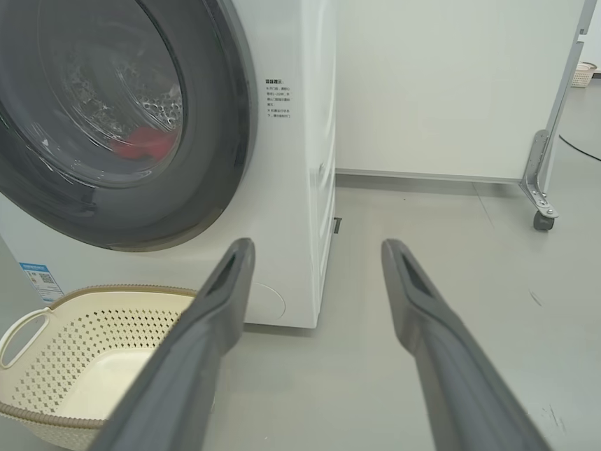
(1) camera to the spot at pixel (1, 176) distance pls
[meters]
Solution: 0.504 meters from the camera.
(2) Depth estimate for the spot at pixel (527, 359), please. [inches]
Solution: 23.2 inches, roughly.
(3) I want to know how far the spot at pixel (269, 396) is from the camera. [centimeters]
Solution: The camera is 55.3 centimeters from the spot at pixel (269, 396).
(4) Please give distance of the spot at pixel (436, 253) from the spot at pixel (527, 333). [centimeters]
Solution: The distance is about 27.3 centimeters.
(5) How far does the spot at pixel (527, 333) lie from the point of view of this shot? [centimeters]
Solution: 63.6 centimeters or so.
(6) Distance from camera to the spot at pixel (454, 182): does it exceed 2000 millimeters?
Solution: No.
